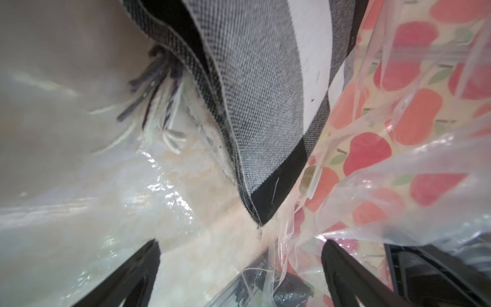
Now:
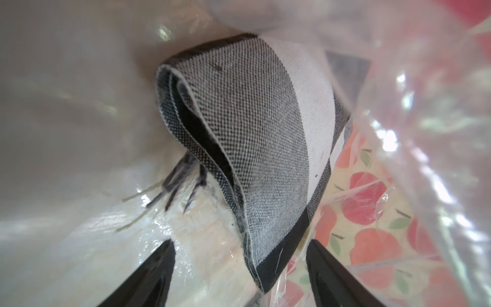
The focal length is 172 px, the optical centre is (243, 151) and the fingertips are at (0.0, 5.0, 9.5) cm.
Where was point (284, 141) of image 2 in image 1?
[269, 27]
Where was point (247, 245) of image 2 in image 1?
[237, 164]
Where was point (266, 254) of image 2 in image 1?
[260, 181]
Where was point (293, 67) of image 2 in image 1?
out of view
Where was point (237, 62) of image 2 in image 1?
out of view
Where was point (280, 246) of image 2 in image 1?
[275, 175]
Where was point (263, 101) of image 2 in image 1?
out of view
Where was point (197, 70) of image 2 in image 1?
out of view
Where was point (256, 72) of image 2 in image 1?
out of view
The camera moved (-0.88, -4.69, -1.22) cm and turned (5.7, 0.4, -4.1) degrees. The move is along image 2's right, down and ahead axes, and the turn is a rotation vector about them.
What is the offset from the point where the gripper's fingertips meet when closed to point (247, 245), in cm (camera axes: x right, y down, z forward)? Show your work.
In image 1: (237, 164)
Lens distortion: small
Without the rotation = (237, 164) rotated by (-5.7, -0.4, 4.1) degrees = (234, 181)
Parallax in y = 181 - 245 = -64 px
Pixels from centre = 181 - 151 = 30 px
Depth = (focal length * move down - pixels from centre * move ahead) / parallax = (172 * (-4.69) - 30 * (-1.22)) / (-64) = (-806.68 - (-36.6)) / (-64) = -770.08 / (-64) = 12.0 cm
Right of the camera ≈ 0.3 cm
Down from the camera ≈ 6.2 cm
Offset = (right, down, depth) - fingertips = (0.3, 6.2, 12.0) - (0.0, 5.0, 9.5) = (0.3, 1.2, 2.5) cm
If I closed now, would that point be between the fingertips? no
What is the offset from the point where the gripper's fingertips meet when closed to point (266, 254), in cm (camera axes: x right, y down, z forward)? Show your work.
In image 1: (260, 181)
Lens distortion: small, but non-square pixels can throw off triangulation
Depth ≈ 15.0 cm
Right of the camera ≈ 2.0 cm
Down from the camera ≈ 8.4 cm
Offset = (right, down, depth) - fingertips = (2.0, 8.4, 15.0) - (0.0, 5.0, 9.5) = (2.0, 3.4, 5.5) cm
If I closed now, would that point be between the fingertips? no
